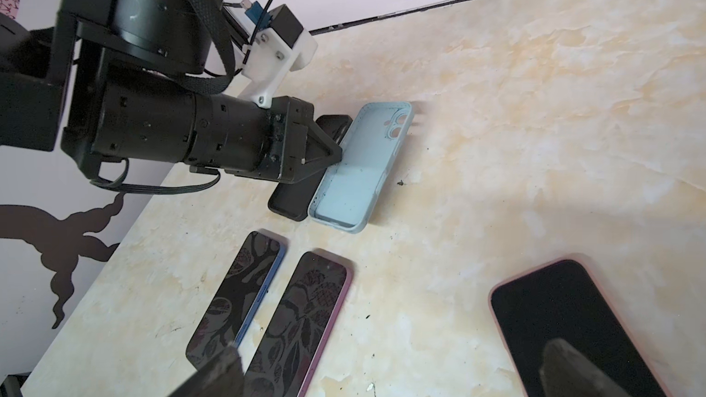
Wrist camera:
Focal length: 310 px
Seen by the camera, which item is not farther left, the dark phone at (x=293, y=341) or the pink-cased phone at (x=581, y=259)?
the pink-cased phone
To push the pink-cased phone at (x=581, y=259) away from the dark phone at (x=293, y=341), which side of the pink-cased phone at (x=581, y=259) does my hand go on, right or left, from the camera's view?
left
